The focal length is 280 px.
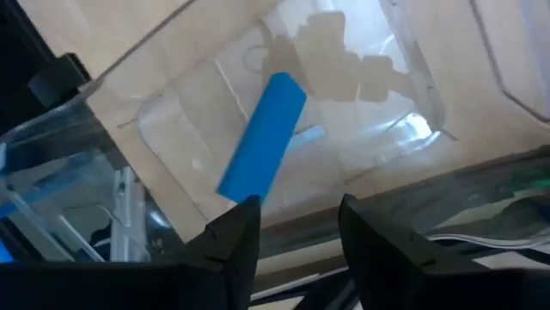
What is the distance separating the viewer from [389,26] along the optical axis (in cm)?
18.8

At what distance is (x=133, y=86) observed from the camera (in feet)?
0.77

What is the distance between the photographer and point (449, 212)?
0.22 metres

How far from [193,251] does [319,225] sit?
0.21 meters

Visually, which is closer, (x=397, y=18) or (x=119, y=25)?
(x=397, y=18)

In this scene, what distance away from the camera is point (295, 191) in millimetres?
251

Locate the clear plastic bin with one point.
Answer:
[173, 129]

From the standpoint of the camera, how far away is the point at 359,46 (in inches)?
7.73

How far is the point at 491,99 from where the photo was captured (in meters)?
0.20

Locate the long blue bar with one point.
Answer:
(262, 149)

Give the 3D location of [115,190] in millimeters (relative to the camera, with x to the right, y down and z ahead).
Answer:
(-157, 33, 268)

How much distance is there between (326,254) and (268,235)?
0.192 ft

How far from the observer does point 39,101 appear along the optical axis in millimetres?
248

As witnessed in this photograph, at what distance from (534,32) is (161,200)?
32.3 centimetres

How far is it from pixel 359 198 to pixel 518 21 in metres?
0.16

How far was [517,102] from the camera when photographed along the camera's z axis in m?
0.20

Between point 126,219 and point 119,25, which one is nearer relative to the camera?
point 119,25

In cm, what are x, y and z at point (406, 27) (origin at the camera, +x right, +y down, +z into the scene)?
(8.7, -8.7, 18.7)

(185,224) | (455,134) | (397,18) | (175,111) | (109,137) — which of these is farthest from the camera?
(185,224)
